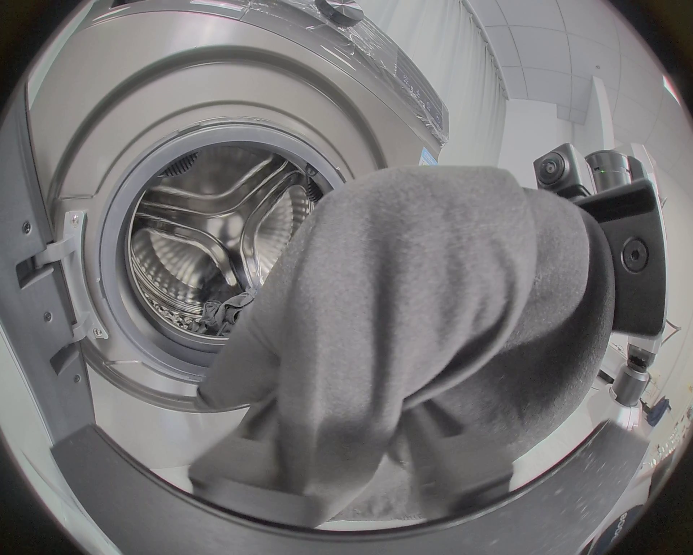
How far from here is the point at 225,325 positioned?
30.7 centimetres

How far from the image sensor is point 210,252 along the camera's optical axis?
387 mm

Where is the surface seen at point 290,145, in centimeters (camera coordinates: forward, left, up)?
(15.9, 5.5, 13.1)

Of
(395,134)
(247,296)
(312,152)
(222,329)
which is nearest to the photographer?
(312,152)

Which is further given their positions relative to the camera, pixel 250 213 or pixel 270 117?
pixel 250 213

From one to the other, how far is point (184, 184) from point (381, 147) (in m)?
0.407

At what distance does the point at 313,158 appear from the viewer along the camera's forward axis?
0.179 metres

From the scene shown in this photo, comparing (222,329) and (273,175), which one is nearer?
(222,329)

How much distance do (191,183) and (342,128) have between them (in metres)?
0.354

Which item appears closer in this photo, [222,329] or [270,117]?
[270,117]

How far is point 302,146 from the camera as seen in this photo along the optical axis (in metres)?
0.167

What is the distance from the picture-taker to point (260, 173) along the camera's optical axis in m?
0.399

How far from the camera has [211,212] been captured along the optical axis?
1.164 feet

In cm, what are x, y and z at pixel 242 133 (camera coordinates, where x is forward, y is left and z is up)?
(12.8, 9.2, 12.7)

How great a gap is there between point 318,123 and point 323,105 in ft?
0.073

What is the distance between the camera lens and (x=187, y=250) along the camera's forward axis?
364 millimetres

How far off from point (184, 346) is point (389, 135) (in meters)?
0.423

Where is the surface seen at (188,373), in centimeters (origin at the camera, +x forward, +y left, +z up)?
(18.1, 20.4, -12.6)

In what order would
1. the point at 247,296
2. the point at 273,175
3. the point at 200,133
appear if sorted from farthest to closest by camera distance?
the point at 273,175, the point at 247,296, the point at 200,133

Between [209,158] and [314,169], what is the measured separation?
0.323 metres

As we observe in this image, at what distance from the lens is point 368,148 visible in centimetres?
21.5

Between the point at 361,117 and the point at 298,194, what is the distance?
0.349 m

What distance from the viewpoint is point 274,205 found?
455mm
